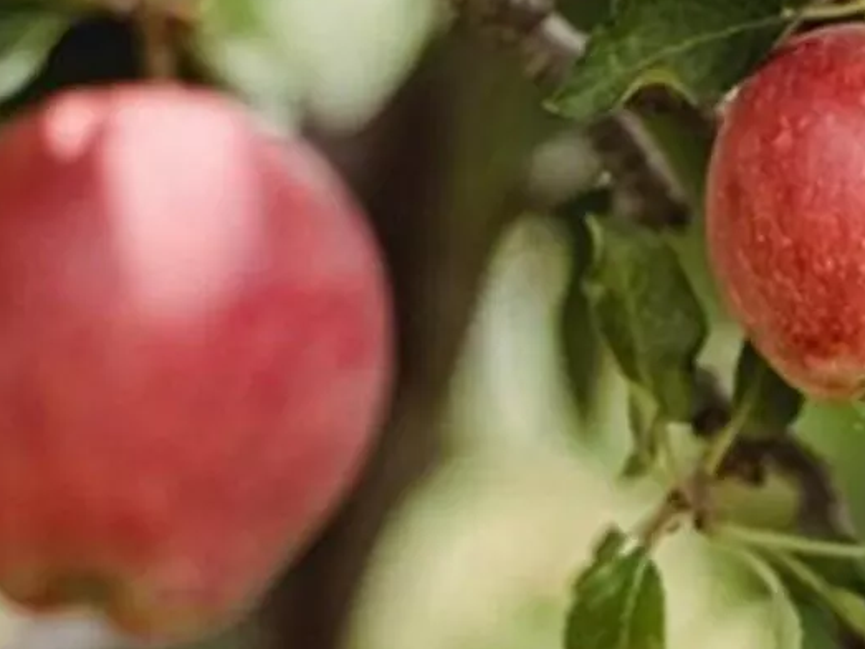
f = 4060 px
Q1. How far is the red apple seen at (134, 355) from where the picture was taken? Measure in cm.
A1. Roughly 66.4 centimeters

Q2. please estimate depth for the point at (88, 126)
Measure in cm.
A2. Roughly 66.6 centimeters

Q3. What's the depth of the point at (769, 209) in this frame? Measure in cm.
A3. Roughly 54.6 centimeters

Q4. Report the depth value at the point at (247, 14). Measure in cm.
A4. Roughly 56.0 centimeters

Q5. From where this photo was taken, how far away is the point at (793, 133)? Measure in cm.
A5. Roughly 54.4 centimeters

